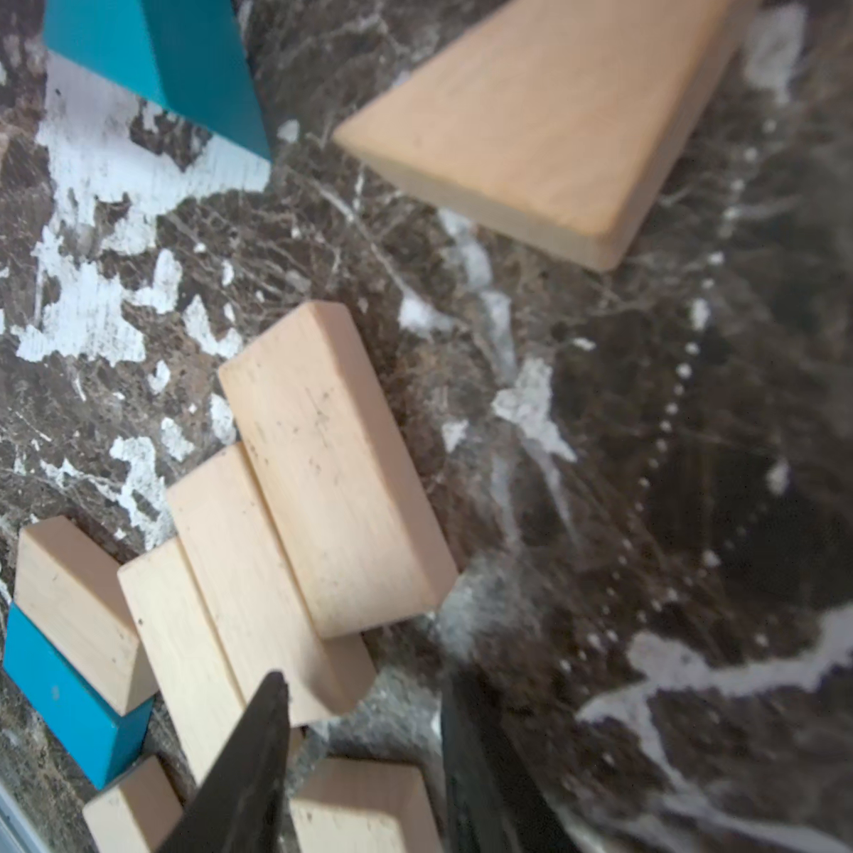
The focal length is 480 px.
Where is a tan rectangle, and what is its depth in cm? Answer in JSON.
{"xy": [374, 566], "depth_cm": 9.2}
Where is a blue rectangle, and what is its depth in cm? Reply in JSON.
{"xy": [99, 736], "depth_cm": 14.9}
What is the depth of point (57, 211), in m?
0.148
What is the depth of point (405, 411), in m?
0.101
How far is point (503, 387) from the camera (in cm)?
9.0
